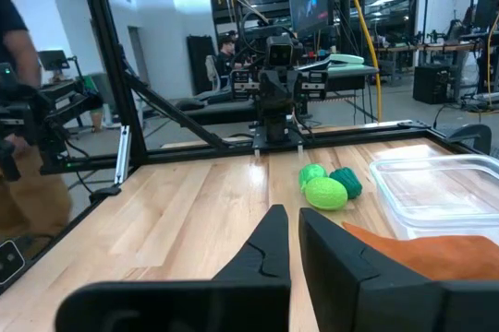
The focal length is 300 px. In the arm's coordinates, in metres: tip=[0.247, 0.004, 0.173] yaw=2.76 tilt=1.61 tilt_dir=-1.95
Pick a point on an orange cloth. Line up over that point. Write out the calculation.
Orange cloth: at (444, 257)
Going straight down, the gripper lands: below the image
Error right in the image ≈ 0.142 m
Error up in the image ≈ 0.128 m
Image right, in the arm's axes = (cos(yaw), sin(yaw)) = (cos(2.76), sin(2.76)) = (-0.928, 0.372)
Image up, in the arm's axes = (-sin(yaw), cos(yaw)) = (-0.372, -0.928)
Move = error right * image right + error up * image up = 0.142 * (-0.928, 0.372) + 0.128 * (-0.372, -0.928) = (-0.179, -0.066) m
New position = tip + move = (0.247, 0.004) + (-0.179, -0.066) = (0.068, -0.062) m
Length of the move = sqrt((-0.179)^2 + (-0.066)^2) = 0.191 m
Lined up before moving (within 0.02 m)? 0.191 >= 0.02, so no
